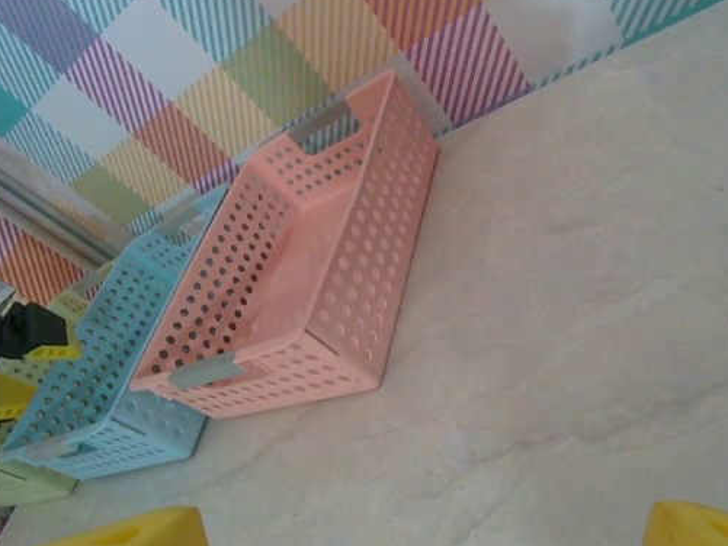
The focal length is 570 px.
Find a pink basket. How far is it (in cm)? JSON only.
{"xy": [281, 315], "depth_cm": 53.4}
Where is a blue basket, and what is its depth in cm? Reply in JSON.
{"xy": [74, 414], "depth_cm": 59.1}
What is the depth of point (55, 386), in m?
0.587
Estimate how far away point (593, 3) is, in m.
0.463
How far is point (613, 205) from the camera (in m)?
0.360
